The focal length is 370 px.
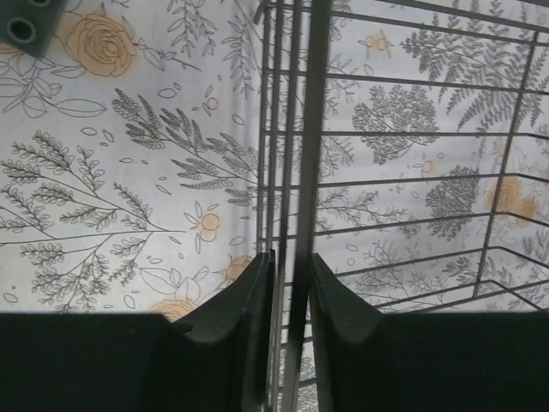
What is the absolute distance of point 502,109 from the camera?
28.0 centimetres

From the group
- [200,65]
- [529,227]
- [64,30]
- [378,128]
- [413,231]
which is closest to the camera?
[64,30]

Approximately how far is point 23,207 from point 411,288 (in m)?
0.27

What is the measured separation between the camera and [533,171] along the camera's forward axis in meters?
0.32

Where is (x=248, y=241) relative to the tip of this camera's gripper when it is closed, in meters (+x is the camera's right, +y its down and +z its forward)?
(-0.022, 0.002, 0.084)

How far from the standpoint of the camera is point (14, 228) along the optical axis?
186 mm

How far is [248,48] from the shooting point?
0.655ft

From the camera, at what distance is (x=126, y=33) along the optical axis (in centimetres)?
17.8

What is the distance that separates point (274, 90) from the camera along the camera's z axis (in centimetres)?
20.5

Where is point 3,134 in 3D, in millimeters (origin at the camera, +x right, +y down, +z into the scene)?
(-122, -32, 173)

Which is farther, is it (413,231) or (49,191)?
(413,231)

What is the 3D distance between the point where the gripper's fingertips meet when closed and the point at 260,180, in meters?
0.08

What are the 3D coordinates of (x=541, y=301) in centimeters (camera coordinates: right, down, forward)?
(28.5, 10.2, 37.2)

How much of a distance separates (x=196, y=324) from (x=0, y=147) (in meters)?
0.16

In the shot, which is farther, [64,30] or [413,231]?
[413,231]

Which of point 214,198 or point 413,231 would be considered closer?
point 214,198

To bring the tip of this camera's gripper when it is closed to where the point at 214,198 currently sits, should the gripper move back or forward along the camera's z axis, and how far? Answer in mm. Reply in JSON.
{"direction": "forward", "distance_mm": 69}

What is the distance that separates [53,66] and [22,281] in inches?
4.24

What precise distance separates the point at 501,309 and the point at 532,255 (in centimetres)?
6.2

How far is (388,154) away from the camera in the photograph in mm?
252

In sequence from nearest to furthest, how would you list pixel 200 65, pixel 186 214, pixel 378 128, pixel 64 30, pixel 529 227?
pixel 64 30 < pixel 200 65 < pixel 186 214 < pixel 378 128 < pixel 529 227

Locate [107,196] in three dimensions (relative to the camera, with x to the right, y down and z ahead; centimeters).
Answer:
(-8.6, -0.5, 19.6)

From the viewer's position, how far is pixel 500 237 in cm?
32.4

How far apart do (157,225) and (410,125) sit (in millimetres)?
178

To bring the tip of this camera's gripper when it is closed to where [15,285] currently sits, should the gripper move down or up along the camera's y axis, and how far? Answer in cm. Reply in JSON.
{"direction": "down", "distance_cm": 2.0}

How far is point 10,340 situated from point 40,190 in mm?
177

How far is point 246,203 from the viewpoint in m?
0.23
